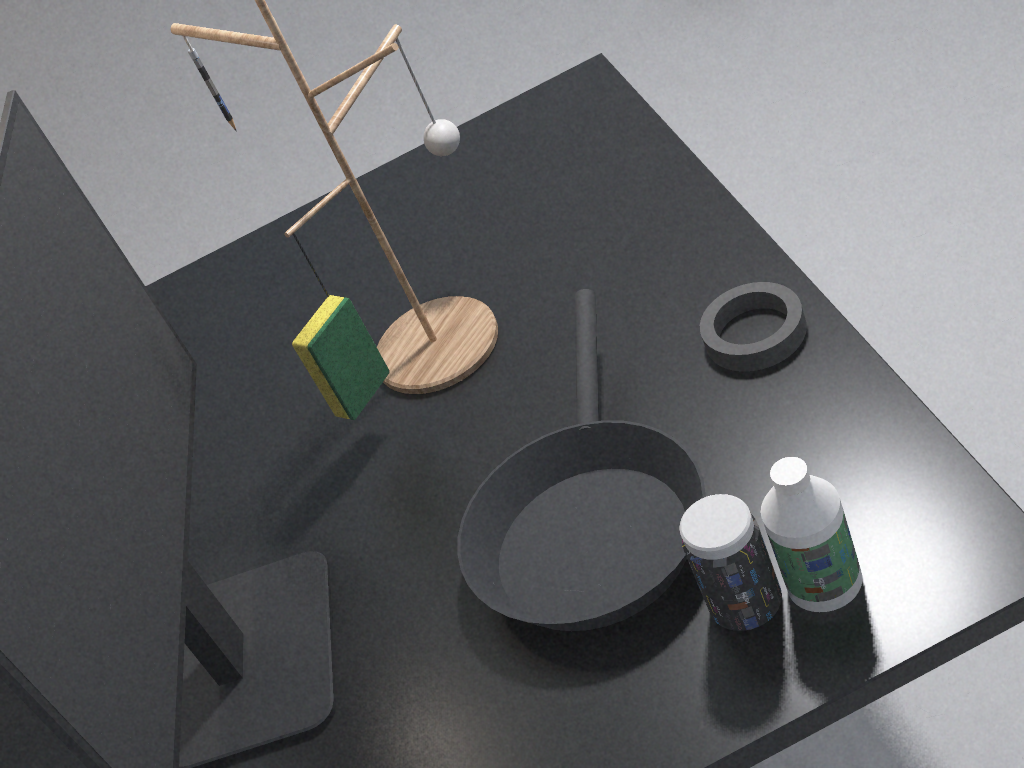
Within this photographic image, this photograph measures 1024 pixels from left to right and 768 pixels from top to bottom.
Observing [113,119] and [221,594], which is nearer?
[221,594]

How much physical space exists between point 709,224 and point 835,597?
560mm

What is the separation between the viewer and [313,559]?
5.127 ft

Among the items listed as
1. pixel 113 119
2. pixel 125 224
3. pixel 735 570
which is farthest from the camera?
pixel 113 119

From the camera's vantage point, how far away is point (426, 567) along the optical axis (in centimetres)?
151.7

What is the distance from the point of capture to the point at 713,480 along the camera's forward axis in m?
1.472

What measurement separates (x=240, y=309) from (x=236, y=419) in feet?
0.663

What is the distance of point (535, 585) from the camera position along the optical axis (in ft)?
4.754

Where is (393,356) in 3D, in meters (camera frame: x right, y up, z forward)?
(-0.133, 0.031, 1.740)

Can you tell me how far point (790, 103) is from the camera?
9.922ft

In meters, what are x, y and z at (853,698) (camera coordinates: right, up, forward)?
(0.279, -0.257, 1.270)

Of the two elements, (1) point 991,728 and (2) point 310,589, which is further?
(1) point 991,728

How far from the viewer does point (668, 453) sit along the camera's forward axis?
147.1 centimetres

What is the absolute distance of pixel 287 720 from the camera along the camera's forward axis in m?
1.427

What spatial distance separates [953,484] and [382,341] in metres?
0.679

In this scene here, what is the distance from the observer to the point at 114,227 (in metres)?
3.553

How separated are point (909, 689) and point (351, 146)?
1.907 meters
